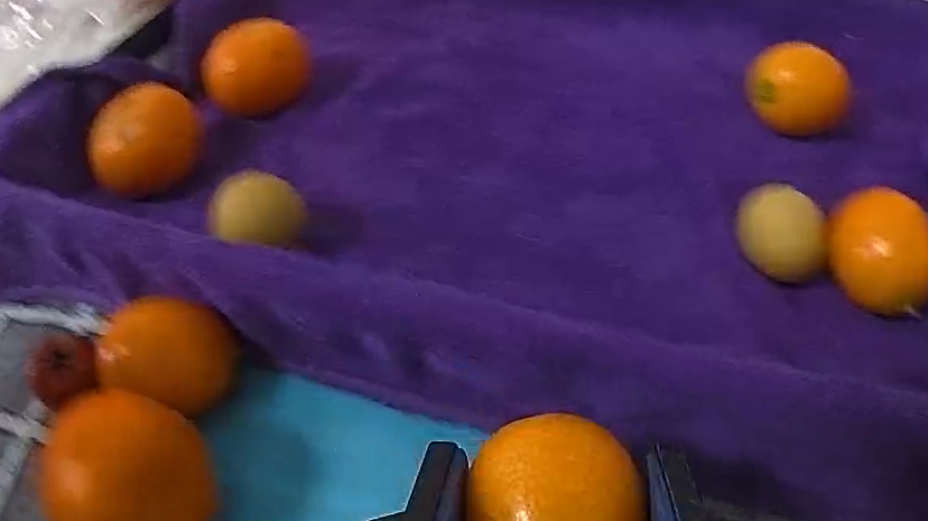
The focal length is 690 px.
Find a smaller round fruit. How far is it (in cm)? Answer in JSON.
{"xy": [780, 231], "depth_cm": 17.0}
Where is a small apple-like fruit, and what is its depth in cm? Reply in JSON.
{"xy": [58, 368], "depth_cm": 14.7}
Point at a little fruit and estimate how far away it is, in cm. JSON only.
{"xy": [887, 261], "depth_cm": 15.9}
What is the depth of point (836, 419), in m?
0.121
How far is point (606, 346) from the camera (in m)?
0.130
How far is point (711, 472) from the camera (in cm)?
13.9
